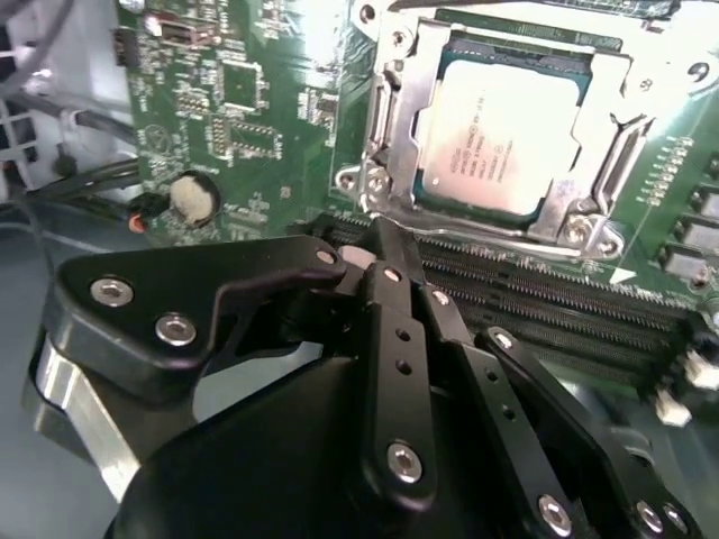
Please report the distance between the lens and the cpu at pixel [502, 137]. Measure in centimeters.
~13.7 centimeters
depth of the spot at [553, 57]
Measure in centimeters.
~12.4 centimeters
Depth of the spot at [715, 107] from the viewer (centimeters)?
~12.3 centimeters
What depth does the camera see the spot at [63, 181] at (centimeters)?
~22.4 centimeters
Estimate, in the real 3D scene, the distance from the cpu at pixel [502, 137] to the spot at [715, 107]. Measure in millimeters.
~57 millimeters
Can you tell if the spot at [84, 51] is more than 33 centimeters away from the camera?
no
